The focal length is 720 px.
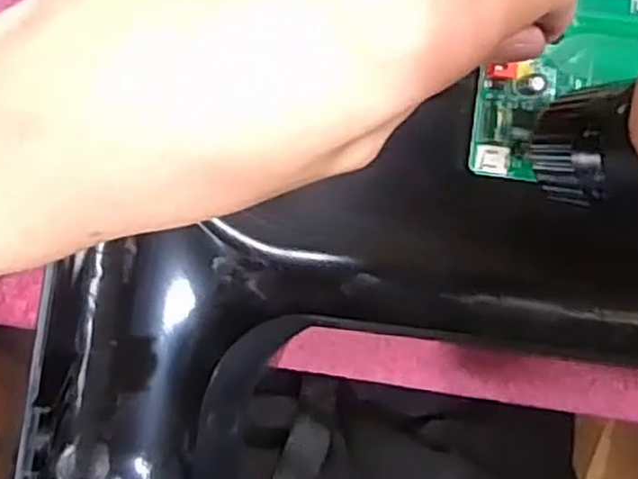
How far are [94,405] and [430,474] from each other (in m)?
0.279

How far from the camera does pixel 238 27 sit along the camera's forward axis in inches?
4.84

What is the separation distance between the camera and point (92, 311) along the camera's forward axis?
201 millimetres

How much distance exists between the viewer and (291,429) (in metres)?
0.433

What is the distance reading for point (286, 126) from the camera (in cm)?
12.9

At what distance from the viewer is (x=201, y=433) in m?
0.207

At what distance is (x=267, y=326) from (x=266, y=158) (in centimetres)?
8.3

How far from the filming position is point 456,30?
0.121 meters

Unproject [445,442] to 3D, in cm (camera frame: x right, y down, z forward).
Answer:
(6.7, 10.9, 44.3)

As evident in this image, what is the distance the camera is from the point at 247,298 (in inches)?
8.41

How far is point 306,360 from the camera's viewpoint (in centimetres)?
23.0

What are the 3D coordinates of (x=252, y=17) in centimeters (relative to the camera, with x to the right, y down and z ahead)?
(-1.2, -4.0, 12.2)

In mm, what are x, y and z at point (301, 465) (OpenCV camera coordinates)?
(-14, 119, 420)

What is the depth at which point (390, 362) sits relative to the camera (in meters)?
0.233
